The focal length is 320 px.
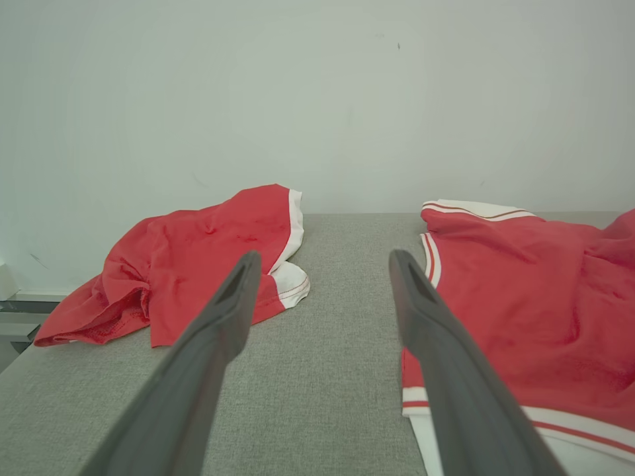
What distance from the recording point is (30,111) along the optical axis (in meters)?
0.618

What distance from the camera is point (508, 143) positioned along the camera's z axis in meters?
0.593

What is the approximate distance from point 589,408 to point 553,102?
57.4cm

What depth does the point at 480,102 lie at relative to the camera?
0.570 m

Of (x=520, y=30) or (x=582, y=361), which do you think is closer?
(x=582, y=361)

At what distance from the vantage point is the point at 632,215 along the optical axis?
297 mm

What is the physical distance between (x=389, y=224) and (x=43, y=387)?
1.322 feet

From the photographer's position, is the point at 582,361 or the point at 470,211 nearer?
the point at 582,361

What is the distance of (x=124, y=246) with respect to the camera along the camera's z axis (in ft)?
1.228

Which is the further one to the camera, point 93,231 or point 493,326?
point 93,231

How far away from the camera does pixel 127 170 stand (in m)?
0.657

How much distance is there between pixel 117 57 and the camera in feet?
1.886

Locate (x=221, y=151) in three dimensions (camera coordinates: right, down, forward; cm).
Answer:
(-18.5, -16.9, 63.2)

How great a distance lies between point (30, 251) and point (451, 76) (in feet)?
3.251

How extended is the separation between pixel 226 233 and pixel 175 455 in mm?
365

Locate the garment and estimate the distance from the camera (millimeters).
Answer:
(558,297), 262 millimeters

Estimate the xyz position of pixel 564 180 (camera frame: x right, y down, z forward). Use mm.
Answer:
(485, -113, 611)

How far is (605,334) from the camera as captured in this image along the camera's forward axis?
0.231 metres
